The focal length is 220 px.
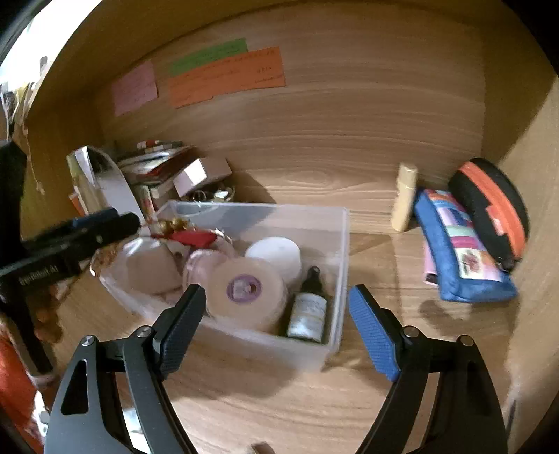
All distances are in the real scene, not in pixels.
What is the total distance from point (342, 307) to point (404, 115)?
0.273 meters

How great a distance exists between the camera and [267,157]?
0.337 meters

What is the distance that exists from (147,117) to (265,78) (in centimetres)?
25.6

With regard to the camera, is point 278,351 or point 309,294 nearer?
point 278,351

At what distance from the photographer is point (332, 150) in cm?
30.1

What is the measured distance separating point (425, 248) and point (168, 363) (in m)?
0.307

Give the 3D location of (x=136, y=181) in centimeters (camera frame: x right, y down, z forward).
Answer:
(-22.4, -8.2, 28.9)

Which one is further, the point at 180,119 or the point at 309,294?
the point at 180,119

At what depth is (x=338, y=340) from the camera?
0.383ft

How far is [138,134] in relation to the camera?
0.361 m

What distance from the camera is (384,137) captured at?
0.263 metres

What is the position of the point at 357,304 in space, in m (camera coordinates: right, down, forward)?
(0.042, 0.036, 0.100)

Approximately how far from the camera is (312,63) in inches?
8.94

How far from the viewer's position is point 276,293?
0.535 feet

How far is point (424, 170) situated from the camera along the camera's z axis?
268 mm

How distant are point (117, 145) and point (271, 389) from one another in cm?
56.7

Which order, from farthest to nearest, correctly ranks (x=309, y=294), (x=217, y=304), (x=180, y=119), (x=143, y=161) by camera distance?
(x=180, y=119)
(x=143, y=161)
(x=309, y=294)
(x=217, y=304)

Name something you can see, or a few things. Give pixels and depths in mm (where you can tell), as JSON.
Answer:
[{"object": "black-orange case", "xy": [493, 205]}, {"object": "clear plastic bin", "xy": [341, 265]}, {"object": "blue pouch", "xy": [461, 258]}, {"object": "cream bottle", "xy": [405, 195], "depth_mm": 253}, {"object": "white round jar", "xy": [274, 253], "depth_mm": 252}, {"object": "purple core", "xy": [245, 290], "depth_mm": 169}]
